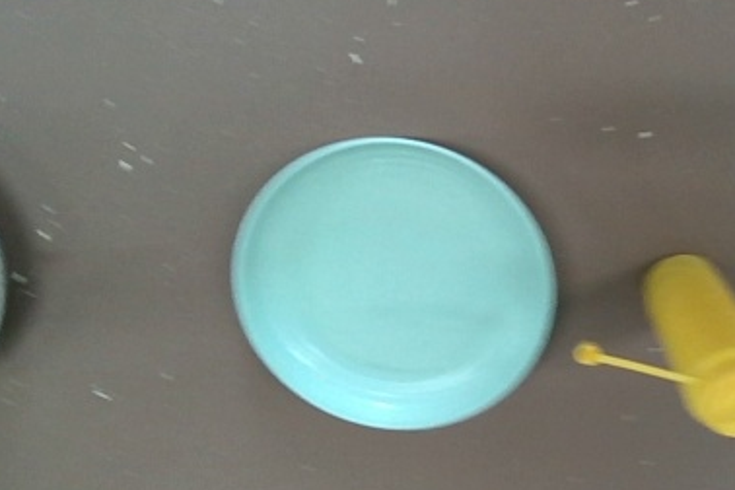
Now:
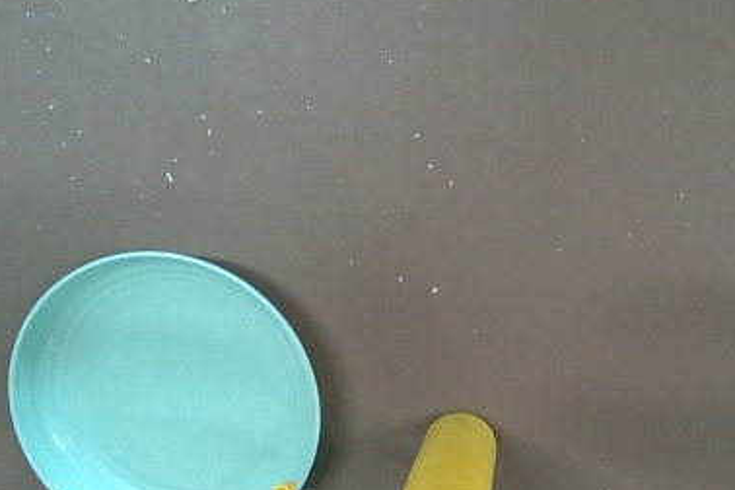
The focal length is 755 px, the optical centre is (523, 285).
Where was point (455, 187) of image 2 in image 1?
[660, 21]
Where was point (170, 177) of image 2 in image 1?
[356, 58]
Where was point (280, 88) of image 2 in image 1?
out of view
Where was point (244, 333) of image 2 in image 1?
[457, 208]
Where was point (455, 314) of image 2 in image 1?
[669, 155]
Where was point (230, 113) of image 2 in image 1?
out of view
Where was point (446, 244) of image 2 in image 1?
[654, 83]
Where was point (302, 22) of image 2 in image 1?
out of view
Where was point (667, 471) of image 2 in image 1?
out of view
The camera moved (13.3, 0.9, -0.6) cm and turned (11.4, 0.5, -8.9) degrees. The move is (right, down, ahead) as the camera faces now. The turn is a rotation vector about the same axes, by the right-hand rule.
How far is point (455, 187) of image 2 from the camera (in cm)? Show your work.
In image 1: (660, 21)
Lens distortion: small
With the camera's turn undone = (660, 21) rotated by (-11.4, -0.5, 8.9) degrees = (673, 203)
Disparity in x = 673 - 455 = 218 px
Pixels from centre = 673 - 523 = 150 px
Depth = (focal length · move right - pixels from centre · move ahead) / disparity = (755 · 13.3 - 150 · (-0.6)) / 218 = (10041.5 - (-90)) / 218 = 10131.5 / 218 = 46.5 cm
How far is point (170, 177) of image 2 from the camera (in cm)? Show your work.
In image 1: (356, 58)
Lens distortion: small
With the camera's turn undone = (356, 58) rotated by (-11.4, -0.5, 8.9) degrees = (380, 191)
Disparity in x = 380 - 170 = 210 px
Pixels from centre = 380 - 523 = -143 px
Depth = (focal length · move right - pixels from centre · move ahead) / disparity = (755 · 13.3 - (-143) · (-0.6)) / 210 = (10041.5 - 85.8) / 210 = 9955.7 / 210 = 47.4 cm
